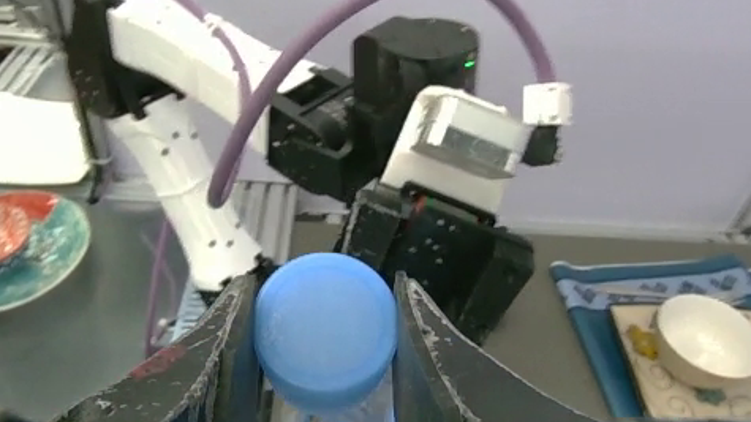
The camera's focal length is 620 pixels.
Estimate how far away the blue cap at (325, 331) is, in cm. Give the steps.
Real size ≈ 3.3 cm
Edges: (325, 253), (325, 410)
Size in the image = 410 - 253 = 157 px
Depth = focal length · real size / size in the image = 620 · 3.3 / 157 = 13.0 cm
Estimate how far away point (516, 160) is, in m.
0.259
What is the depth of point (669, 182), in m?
0.950
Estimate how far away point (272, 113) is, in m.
0.415
